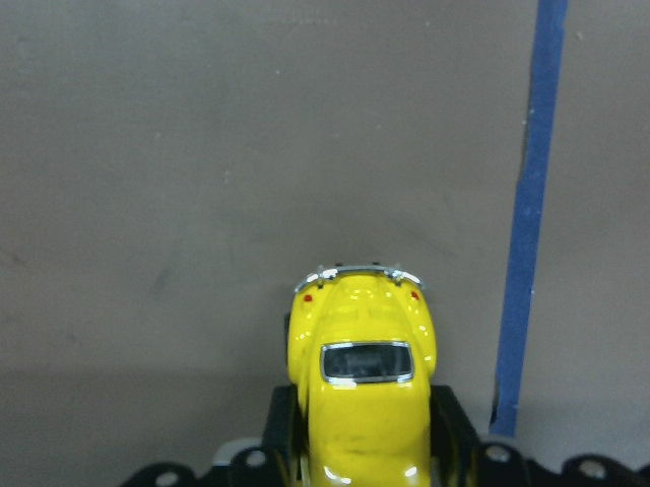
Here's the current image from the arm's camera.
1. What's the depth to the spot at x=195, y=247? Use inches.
~6.4 inches
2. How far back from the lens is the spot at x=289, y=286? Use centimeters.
~16.6 centimeters
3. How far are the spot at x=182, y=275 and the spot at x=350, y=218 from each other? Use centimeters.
~6.2 centimeters
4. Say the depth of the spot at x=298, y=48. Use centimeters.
~15.2 centimeters
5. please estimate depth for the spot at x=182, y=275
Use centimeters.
~16.4 centimeters
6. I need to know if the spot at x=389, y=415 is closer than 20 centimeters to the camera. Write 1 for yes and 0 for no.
1
